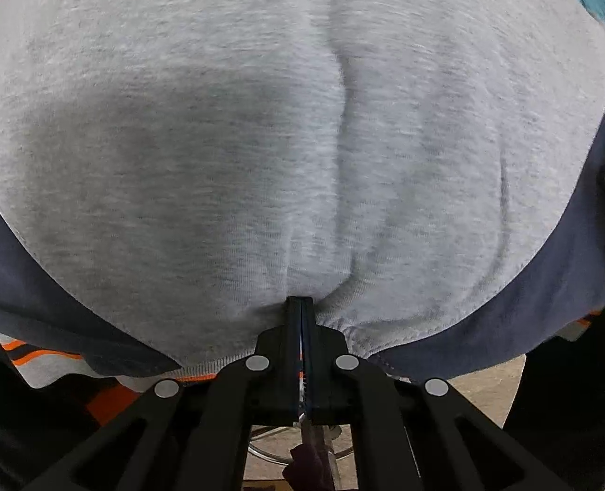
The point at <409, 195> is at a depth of 0.110 metres.
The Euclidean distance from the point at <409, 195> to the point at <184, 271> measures 0.097 metres.
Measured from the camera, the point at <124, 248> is 0.109 metres away.
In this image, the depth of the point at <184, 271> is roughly 0.113 metres.
